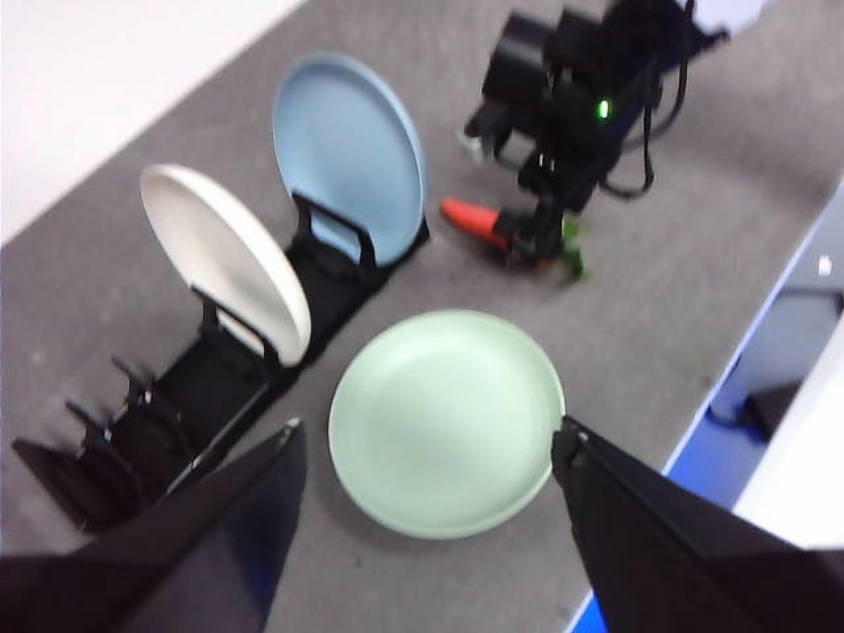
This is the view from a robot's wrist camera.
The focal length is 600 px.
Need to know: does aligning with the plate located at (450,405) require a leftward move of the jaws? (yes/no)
no
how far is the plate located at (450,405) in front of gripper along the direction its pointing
roughly 34.8cm
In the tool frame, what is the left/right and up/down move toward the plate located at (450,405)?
1.6cm right, then 18.4cm down
